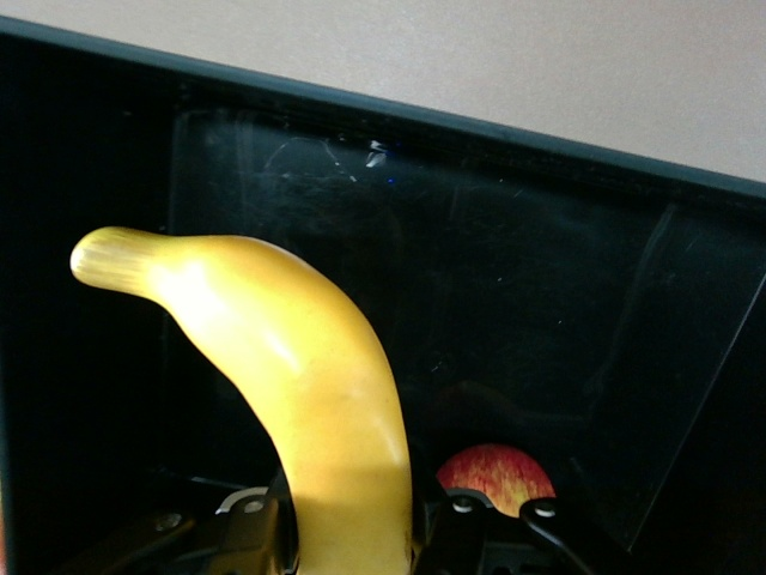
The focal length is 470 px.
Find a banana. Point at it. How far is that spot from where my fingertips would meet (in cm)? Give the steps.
Where the fingertips would meet: at (357, 468), depth ~ 16.4 cm
Banana: at (299, 395), depth ~ 10.9 cm
Ahead = object depth - fingertip depth = 10.9 - 16.4 = -5.5 cm
Right of the fingertips ~ -1.0 cm
Down from the fingertips ~ -3.8 cm
Distance = sqrt(ahead**2 + right**2 + down**2) = sqrt((-5.5)**2 + (-1.0)**2 + (-3.8)**2) = 6.8 cm
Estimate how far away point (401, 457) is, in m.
0.12
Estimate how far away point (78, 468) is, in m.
0.20
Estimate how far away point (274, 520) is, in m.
0.11
